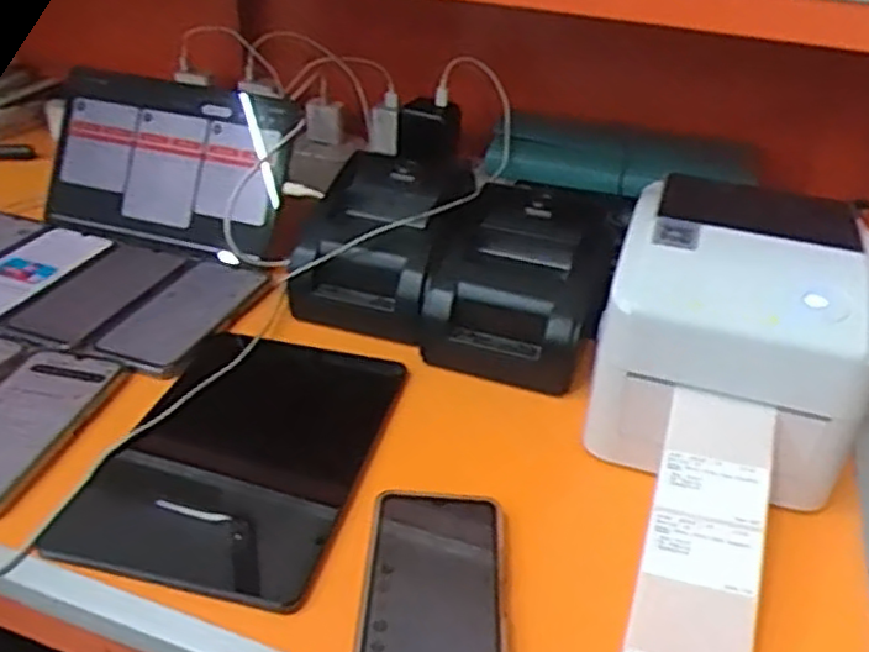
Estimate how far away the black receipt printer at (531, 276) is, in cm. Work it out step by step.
Edge pixels: (541, 186), (491, 380)
Actual size parallel to the image plane ≈ 16.8 cm
Size in pixels = √((541 − 491)² + (380 − 186)²) = 200 px
Focal length ≈ 820 px
Depth = focal length × actual size ÷ size in pixels = 820 × 16.8 ÷ 200 = 68.9 cm
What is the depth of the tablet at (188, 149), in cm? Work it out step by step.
Edge pixels: (58, 140), (285, 181)
Actual size parallel to the image plane ≈ 23.1 cm
Size in pixels = √((285 − 58)² + (181 − 140)²) = 231 px
Depth = focal length × actual size ÷ size in pixels = 820 × 23.1 ÷ 231 = 82.0 cm
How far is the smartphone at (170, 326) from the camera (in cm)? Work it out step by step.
Edge pixels: (94, 350), (267, 278)
Actual size parallel to the image plane ≈ 16.1 cm
Size in pixels = √((267 − 94)² + (350 − 278)²) = 187 px
Depth = focal length × actual size ÷ size in pixels = 820 × 16.1 ÷ 187 = 70.6 cm
